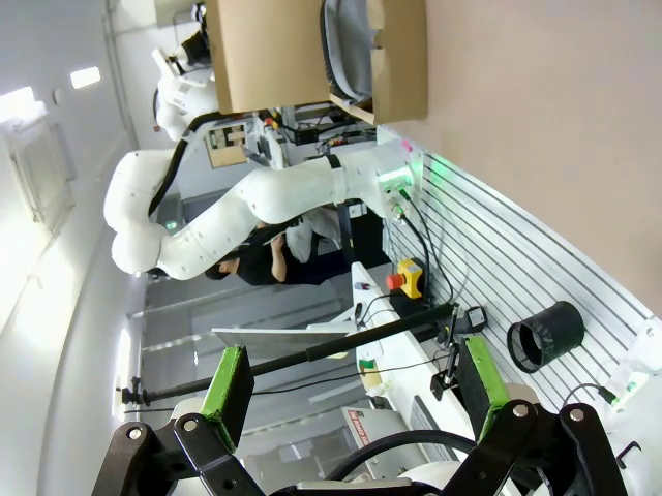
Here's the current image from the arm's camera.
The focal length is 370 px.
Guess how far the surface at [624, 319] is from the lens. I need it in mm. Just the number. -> 387
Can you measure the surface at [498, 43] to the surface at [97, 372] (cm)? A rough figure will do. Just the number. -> 316
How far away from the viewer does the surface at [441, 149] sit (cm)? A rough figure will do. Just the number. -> 50
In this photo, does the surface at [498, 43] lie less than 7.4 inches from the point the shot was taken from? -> No.
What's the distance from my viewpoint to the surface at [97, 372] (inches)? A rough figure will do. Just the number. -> 98
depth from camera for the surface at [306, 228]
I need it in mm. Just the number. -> 2860
